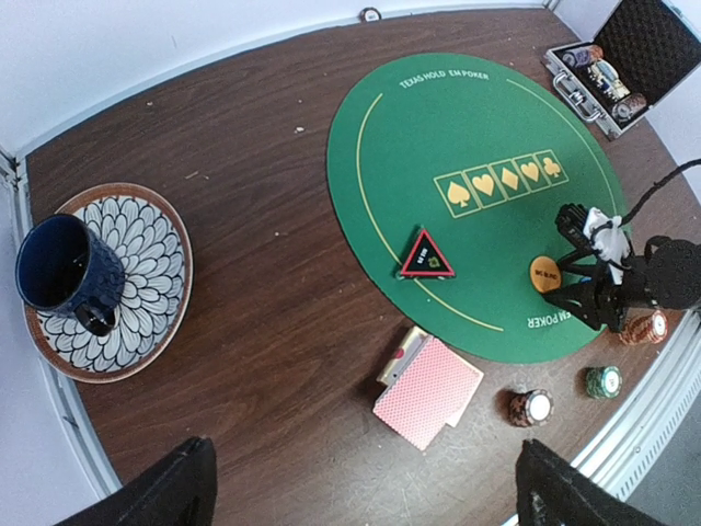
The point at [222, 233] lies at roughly 372 mm from the camera.
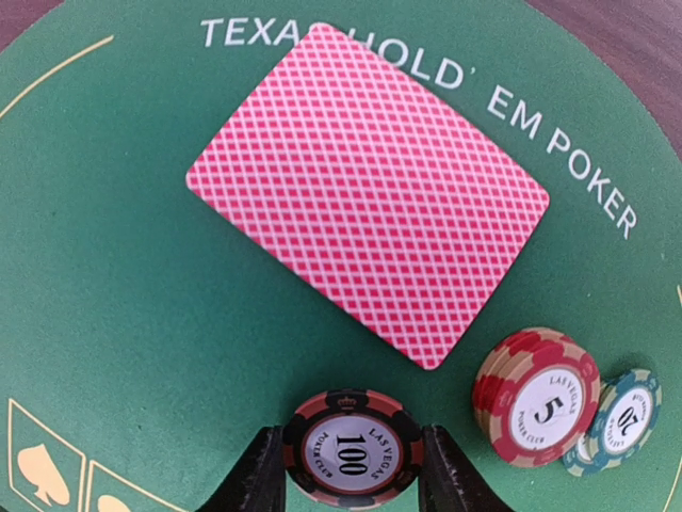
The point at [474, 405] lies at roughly 96 mm from the camera.
